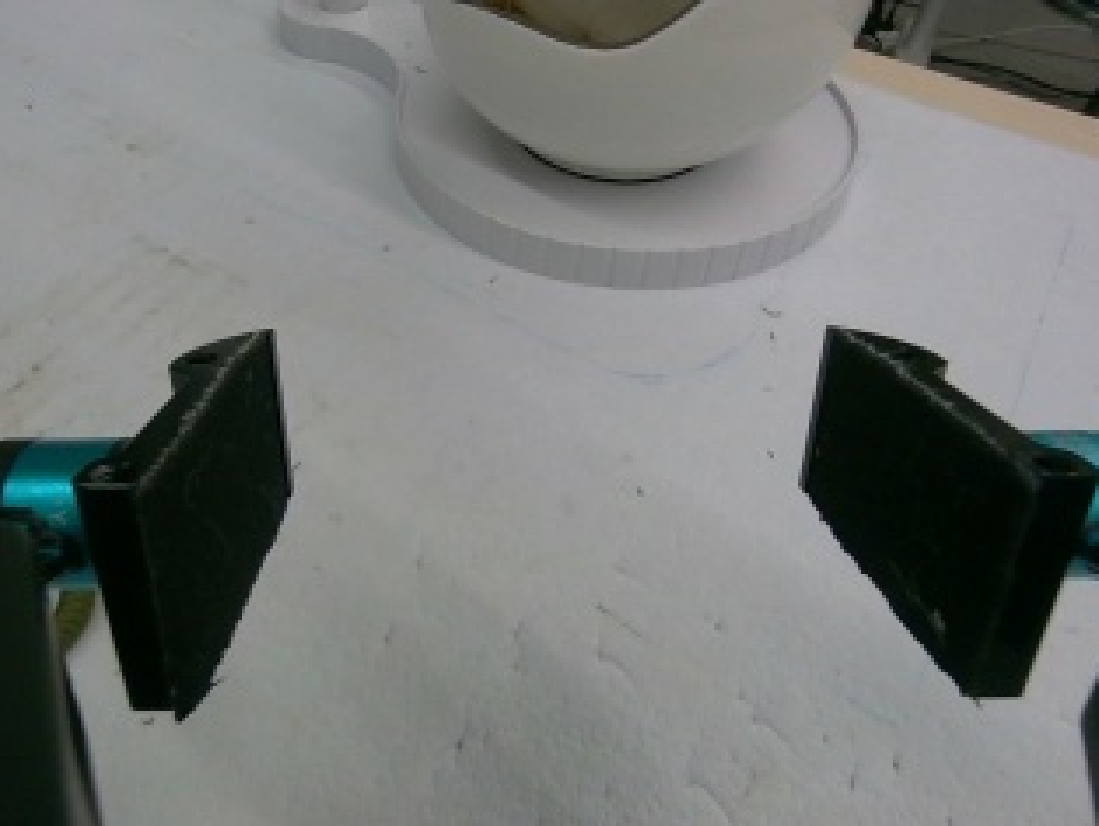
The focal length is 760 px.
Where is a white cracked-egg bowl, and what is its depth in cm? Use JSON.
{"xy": [631, 85], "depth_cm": 20.0}
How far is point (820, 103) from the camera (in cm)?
28.7
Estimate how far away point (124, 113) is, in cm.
30.2
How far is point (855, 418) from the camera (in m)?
0.099
